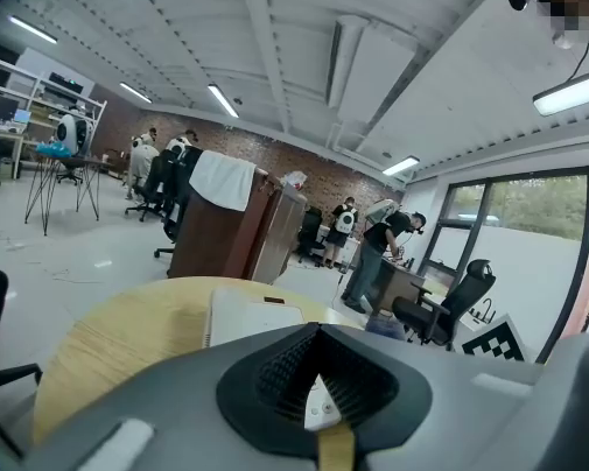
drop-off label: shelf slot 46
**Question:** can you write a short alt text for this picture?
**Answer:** a tilted wide-angle view of a bright office with a brick wall, where several people wearing white backpack-like packs are working around desks.

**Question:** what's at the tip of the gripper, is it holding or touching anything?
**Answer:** there's a small white piece and a tan strip at the gripper's opening, but it's not clear if it's actually gripping anything.

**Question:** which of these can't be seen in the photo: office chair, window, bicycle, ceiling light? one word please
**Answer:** bicycle

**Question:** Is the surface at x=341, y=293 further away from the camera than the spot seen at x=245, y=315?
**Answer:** yes

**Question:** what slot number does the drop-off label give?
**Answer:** the label gives shelf slot 46.

